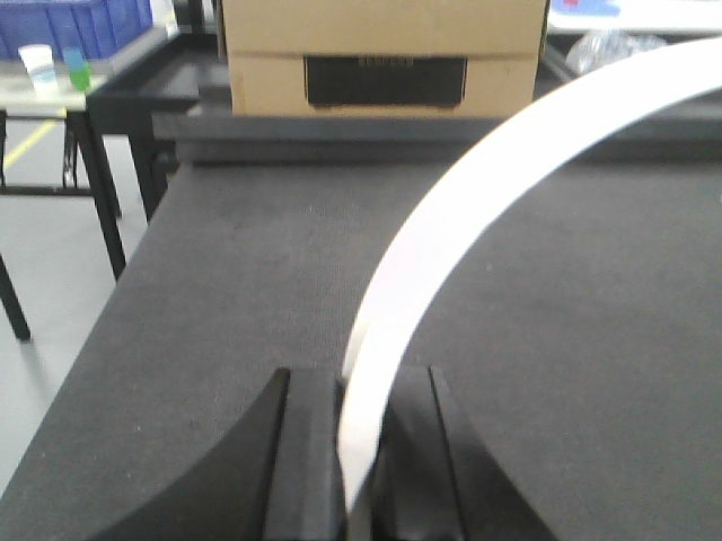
Range to the spot at pixel (454, 43)?
(1) 83.2 cm
(2) 59.1 cm

1

From the camera's point of view, which is nearer: the spot at pixel (247, 319) or the spot at pixel (88, 133)?
(1) the spot at pixel (88, 133)
(2) the spot at pixel (247, 319)

2

What is the distance between the camera and the spot at pixel (548, 459)?
(1) 44.8 cm
(2) 25.0 cm

1

Tell me the distance between the camera and the spot at pixel (606, 139).
(1) 88.8 cm
(2) 142.0 cm
(3) 55.5 cm
(4) 34.7 cm

1

